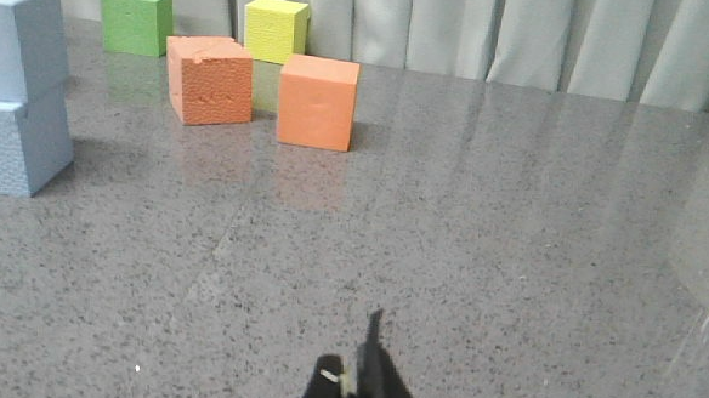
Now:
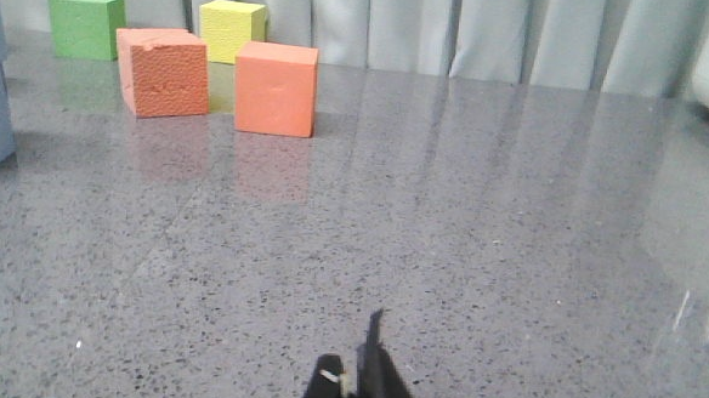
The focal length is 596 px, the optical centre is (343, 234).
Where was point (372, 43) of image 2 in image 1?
[411, 45]
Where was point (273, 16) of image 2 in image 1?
[315, 14]
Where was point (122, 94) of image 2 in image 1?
[169, 98]
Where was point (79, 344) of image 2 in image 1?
[137, 368]
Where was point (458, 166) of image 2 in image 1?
[490, 189]
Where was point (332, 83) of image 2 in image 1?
[370, 87]
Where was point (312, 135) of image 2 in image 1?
[349, 149]
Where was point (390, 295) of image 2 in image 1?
[418, 331]
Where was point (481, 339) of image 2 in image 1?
[502, 382]
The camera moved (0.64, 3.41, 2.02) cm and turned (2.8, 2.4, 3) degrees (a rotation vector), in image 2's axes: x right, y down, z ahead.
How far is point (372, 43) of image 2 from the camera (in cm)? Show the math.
Same point in image 1: (411, 45)
Lens distortion: small
With the camera's turn undone = (411, 45) rotated by (-2.8, -2.4, -3) degrees = (376, 75)
Shift in y = 75 − 43 = 32 px
Pixels from centre = 75 − 234 = -159 px
Depth = (focal length × move down − pixels from centre × move ahead) ÷ shift = (596 × 3.41 − (-159) × 2.02) ÷ 32 = (2032.36 − (-321.18)) ÷ 32 = 2353.54 ÷ 32 = 73.5 cm
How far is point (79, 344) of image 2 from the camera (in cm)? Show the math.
Same point in image 1: (137, 368)
Lens distortion: small
With the camera's turn undone = (137, 368) rotated by (-2.8, -2.4, -3) degrees = (114, 413)
Shift in y = 413 − 344 = 69 px
Pixels from centre = 413 − 234 = 179 px
Depth = (focal length × move down − pixels from centre × move ahead) ÷ shift = (596 × 3.41 − 179 × 2.02) ÷ 69 = (2032.36 − 361.58) ÷ 69 = 1670.78 ÷ 69 = 24.2 cm
